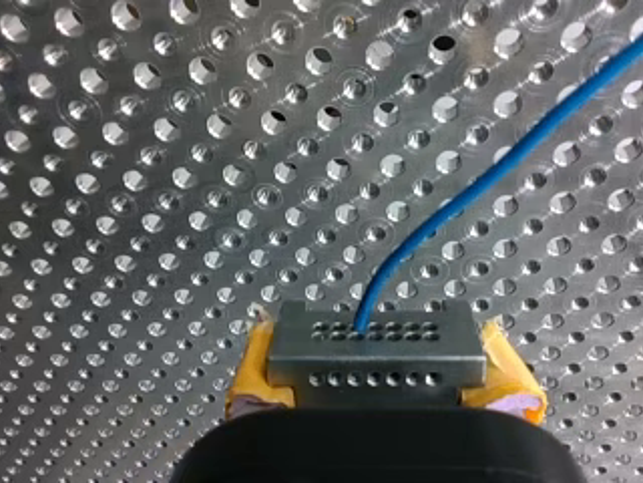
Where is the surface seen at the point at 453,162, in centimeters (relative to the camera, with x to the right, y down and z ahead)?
(4.7, -2.9, 21.6)

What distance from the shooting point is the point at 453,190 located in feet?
0.727

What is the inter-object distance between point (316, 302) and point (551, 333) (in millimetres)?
103

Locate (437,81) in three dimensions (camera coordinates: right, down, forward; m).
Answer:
(0.038, -0.052, 0.198)

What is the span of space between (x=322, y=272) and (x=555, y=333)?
10.4cm

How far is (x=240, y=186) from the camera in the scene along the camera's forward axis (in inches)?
9.26

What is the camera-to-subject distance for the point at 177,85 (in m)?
0.214

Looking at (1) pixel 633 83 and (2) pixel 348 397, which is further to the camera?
(1) pixel 633 83

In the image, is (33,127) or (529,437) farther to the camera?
(33,127)

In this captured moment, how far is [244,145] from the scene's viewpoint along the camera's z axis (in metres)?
0.225

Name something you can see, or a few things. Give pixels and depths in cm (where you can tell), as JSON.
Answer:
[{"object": "cable", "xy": [497, 172]}, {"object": "grey drilled block", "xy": [378, 353], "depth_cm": 11.3}]

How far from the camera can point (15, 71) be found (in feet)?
0.726

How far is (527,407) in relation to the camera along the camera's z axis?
11.2cm

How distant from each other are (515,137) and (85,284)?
196mm

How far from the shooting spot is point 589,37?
0.182 meters

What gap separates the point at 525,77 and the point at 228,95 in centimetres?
10.0

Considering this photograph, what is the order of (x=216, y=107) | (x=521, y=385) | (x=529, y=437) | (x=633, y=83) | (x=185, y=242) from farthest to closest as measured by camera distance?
(x=185, y=242) → (x=216, y=107) → (x=633, y=83) → (x=521, y=385) → (x=529, y=437)

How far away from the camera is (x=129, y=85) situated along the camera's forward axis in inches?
8.57
